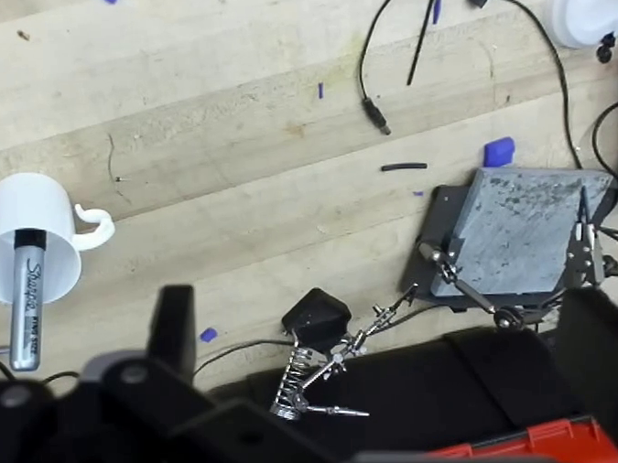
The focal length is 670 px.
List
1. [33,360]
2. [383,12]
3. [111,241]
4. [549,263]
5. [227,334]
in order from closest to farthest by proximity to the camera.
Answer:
[33,360] < [383,12] < [111,241] < [227,334] < [549,263]

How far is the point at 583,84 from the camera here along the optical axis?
2.138 feet

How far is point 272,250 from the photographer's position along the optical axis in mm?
644

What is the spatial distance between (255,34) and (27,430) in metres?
0.456

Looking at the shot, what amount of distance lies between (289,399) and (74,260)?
26.8cm

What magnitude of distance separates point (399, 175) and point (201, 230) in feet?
0.631

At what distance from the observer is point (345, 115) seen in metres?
0.584

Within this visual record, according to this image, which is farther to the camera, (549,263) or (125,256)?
(549,263)

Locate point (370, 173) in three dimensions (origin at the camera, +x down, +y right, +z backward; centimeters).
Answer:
(-5.4, 5.6, -62.9)

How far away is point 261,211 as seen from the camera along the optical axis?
24.16 inches

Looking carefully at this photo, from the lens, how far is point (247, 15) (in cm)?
50.4

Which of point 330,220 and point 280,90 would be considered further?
point 330,220

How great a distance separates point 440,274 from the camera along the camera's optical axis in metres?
0.666

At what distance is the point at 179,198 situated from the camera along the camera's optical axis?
575 millimetres

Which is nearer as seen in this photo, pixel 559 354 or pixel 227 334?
pixel 559 354

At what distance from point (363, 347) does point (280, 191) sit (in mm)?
243

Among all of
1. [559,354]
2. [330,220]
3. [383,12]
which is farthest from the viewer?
[330,220]

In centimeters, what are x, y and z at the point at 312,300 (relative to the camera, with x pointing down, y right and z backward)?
(7.1, 0.3, -69.4)

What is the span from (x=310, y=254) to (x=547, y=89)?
26.7 centimetres

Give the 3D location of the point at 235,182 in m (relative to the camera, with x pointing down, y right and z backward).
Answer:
(-0.043, -0.065, -0.586)

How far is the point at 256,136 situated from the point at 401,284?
0.256 meters

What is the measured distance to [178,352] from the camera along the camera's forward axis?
0.124 metres

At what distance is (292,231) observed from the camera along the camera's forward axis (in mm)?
638
